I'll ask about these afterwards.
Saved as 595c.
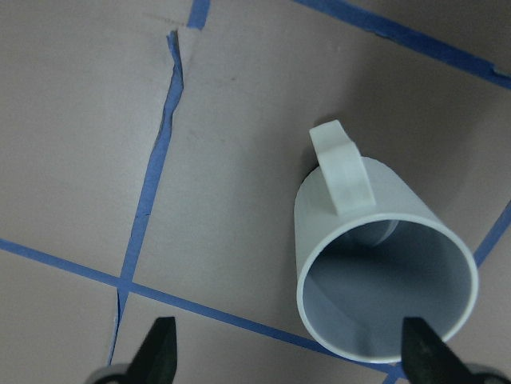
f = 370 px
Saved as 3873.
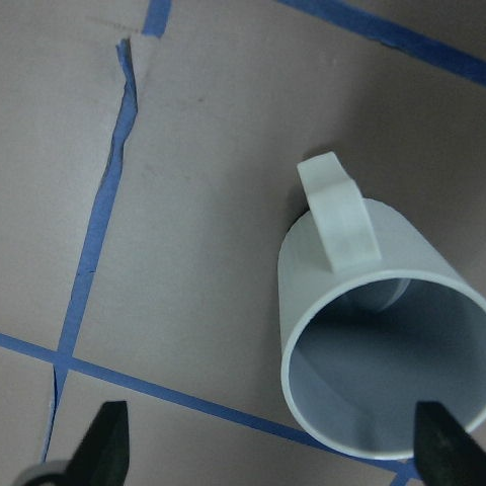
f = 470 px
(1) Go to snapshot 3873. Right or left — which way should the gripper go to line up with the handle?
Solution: right
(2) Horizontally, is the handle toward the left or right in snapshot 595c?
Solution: right
